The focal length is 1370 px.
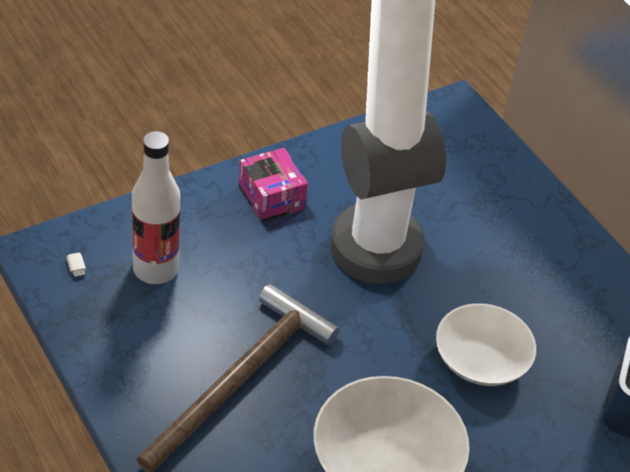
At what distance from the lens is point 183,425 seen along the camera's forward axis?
161.0 centimetres

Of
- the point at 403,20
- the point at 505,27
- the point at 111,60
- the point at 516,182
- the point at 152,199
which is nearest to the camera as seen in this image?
the point at 403,20

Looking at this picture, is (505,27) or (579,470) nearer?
(579,470)

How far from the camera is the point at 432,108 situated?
6.771 feet

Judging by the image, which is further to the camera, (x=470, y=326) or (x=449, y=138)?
(x=449, y=138)

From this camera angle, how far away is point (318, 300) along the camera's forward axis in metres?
1.79

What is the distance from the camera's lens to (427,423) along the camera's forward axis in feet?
5.42

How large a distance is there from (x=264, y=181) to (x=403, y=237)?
8.12 inches

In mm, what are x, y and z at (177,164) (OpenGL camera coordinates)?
(-327, 170, -3256)

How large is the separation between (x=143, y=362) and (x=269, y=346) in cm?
15.8

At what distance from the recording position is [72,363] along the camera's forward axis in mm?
1687

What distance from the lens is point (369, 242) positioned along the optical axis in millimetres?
1797

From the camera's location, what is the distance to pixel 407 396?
5.449 ft

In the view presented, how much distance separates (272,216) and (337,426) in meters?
0.36

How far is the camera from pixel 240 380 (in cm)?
166.8

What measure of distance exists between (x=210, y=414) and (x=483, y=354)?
36.2 cm

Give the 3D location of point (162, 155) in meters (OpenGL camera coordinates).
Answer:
(-0.182, 0.097, -1.637)
